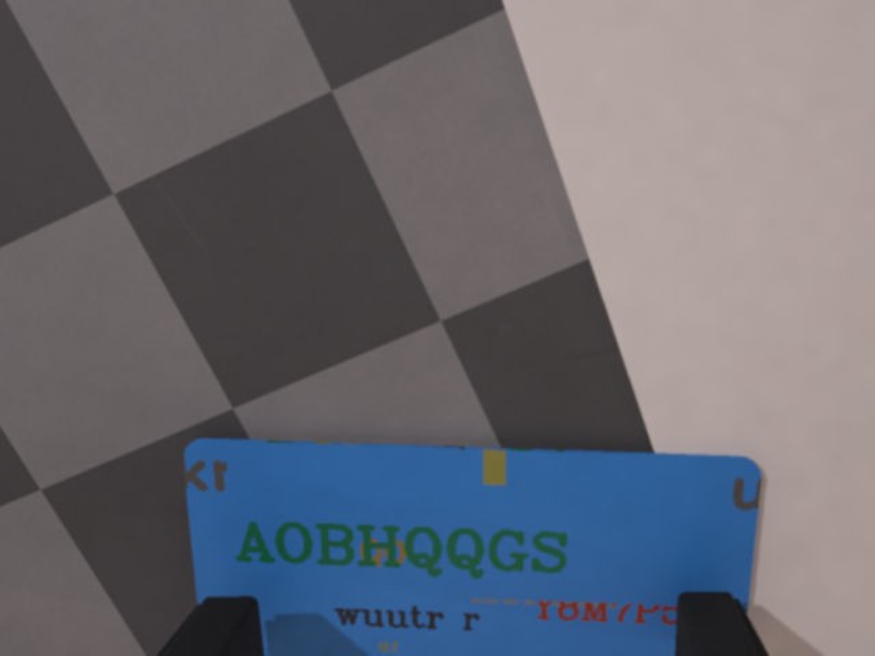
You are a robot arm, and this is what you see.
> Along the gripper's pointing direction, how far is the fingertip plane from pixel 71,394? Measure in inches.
0.4 in
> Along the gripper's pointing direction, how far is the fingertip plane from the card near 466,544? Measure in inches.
0.2 in
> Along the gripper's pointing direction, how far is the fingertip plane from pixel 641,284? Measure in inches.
0.2 in
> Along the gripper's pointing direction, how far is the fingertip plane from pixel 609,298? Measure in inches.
0.2 in
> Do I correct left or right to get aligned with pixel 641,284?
right
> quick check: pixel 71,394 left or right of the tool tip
left
